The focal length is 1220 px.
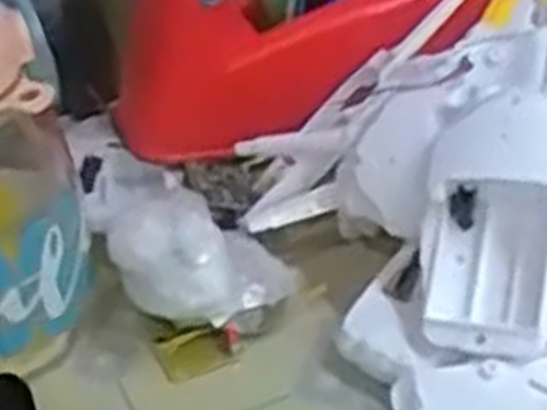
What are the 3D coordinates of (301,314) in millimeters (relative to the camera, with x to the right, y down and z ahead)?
(12, 49, 555)

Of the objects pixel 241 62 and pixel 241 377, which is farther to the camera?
pixel 241 62

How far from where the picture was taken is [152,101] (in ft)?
1.987

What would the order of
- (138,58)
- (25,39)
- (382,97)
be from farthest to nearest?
(138,58) > (382,97) > (25,39)

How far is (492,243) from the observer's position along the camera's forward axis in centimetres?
50.3

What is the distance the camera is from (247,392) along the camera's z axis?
0.523 metres

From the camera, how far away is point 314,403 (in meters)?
0.517

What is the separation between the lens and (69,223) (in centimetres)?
51.4

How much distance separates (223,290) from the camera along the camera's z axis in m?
0.522

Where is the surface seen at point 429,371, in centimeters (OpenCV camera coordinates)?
(6.1, 6.6, 48.9)

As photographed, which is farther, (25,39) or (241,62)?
(241,62)

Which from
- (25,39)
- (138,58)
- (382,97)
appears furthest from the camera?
(138,58)

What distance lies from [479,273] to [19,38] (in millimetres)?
210

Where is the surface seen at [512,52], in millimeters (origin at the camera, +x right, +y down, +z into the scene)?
(103, -66, 540)

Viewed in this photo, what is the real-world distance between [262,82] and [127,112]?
70 millimetres

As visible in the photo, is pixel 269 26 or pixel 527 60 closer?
pixel 527 60

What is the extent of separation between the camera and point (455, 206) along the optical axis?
50.7cm

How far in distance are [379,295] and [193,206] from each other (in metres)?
0.090

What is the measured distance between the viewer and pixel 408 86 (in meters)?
0.541

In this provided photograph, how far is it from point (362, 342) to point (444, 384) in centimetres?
4.2

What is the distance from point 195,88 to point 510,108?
171 millimetres

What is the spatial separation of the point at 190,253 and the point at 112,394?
7.1 centimetres

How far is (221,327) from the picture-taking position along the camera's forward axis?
534mm
